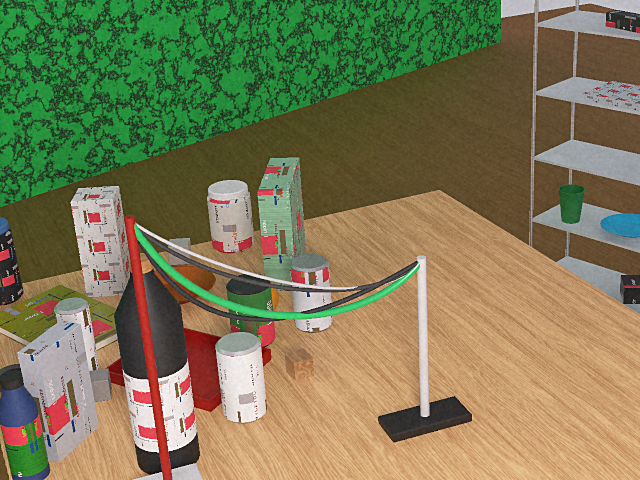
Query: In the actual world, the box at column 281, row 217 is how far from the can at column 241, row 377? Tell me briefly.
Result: They're about 44cm apart.
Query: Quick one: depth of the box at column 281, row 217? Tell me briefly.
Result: Roughly 184cm.
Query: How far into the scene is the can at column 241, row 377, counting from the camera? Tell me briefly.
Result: Its depth is about 148cm.
